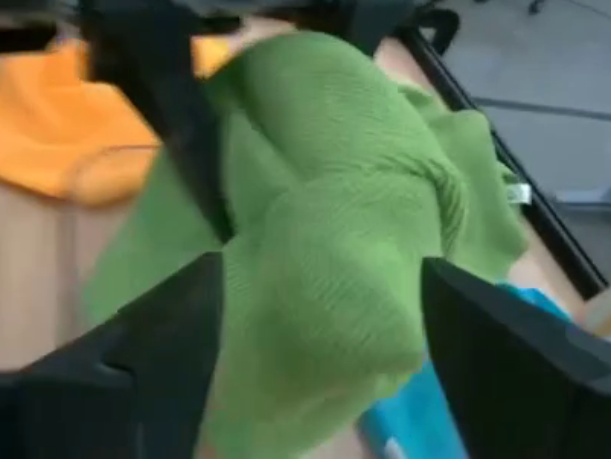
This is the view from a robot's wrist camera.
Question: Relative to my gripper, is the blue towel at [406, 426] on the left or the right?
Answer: Right!

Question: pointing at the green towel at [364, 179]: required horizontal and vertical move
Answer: The move is 1.1 cm right and 1.3 cm up.

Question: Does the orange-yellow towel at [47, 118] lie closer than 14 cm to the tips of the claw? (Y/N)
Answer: N

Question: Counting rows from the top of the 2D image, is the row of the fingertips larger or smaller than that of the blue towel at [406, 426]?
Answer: The row number is smaller for the fingertips.

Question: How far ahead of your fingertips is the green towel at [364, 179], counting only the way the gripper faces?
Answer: About 2.4 cm.

